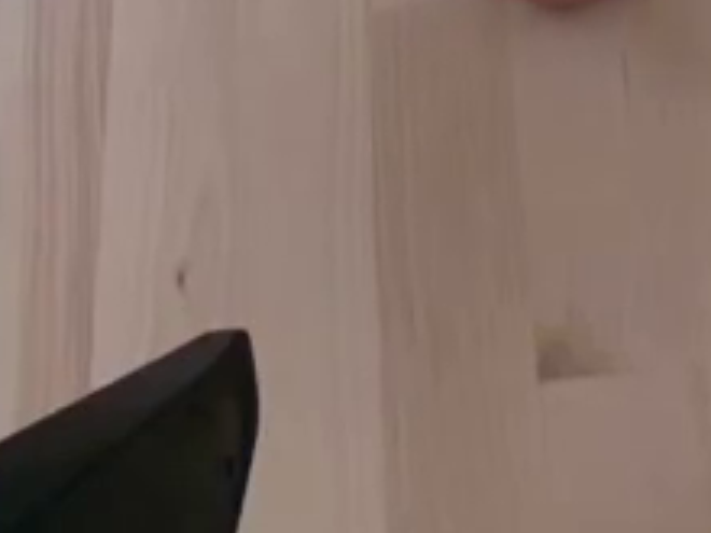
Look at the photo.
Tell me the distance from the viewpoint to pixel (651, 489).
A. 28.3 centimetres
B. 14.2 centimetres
A. 28.3 centimetres
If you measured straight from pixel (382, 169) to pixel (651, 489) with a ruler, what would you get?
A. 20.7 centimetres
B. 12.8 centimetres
B. 12.8 centimetres
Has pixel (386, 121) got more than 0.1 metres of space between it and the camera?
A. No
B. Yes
B. Yes
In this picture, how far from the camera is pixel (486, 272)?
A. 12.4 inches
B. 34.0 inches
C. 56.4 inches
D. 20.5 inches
A. 12.4 inches
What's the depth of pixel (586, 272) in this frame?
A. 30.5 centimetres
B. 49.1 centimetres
A. 30.5 centimetres
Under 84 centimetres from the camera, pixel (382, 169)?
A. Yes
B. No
A. Yes
